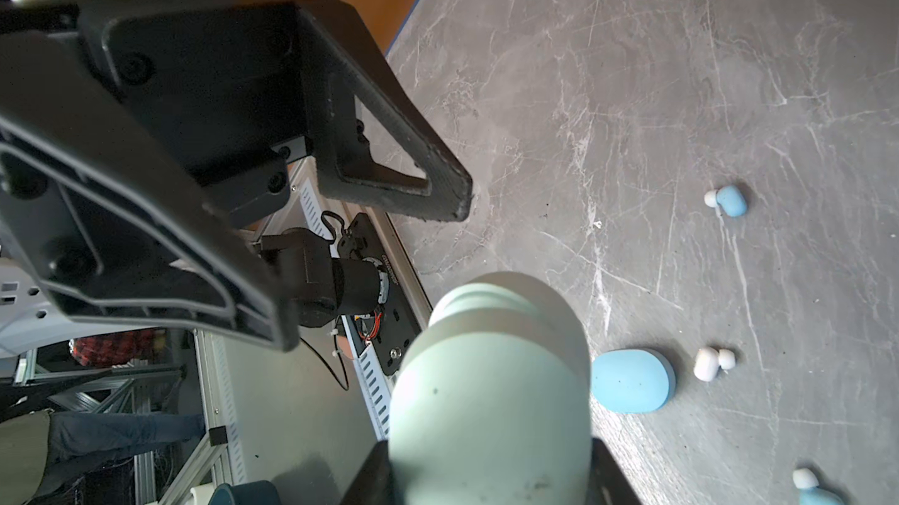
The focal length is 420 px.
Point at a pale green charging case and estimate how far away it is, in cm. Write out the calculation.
Location: (489, 427)
Edges: (389, 428), (590, 426)
Apparent span = sqrt((590 - 389)^2 + (428 - 426)^2) = 201 px
True span ≈ 3.9 cm
Depth = focal length * true span / apparent span = 420 * 3.9 / 201 = 8.1 cm
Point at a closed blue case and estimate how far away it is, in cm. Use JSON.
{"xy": [632, 378], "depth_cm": 30.0}
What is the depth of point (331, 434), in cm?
54.7
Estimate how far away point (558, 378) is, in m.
0.079
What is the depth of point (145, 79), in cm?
11.2
